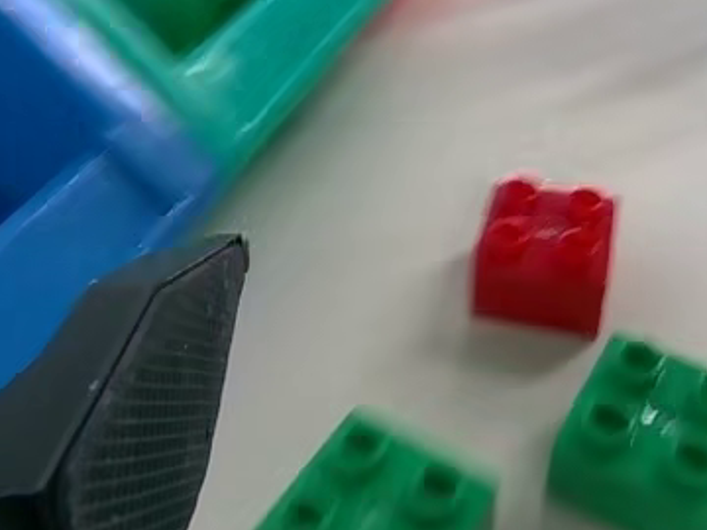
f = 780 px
[request] Checking: how far is the red block @ (544, 252) from the spot at pixel (523, 130) in centimeters?
[reply] 7.5cm
[request] the camera and the spot at pixel (0, 0) more than 10cm apart? Yes or no?
[reply] Yes
[request] What's the length of the vector from the spot at pixel (385, 81) to the spot at pixel (517, 309) in centimeters?
[reply] 11.8cm
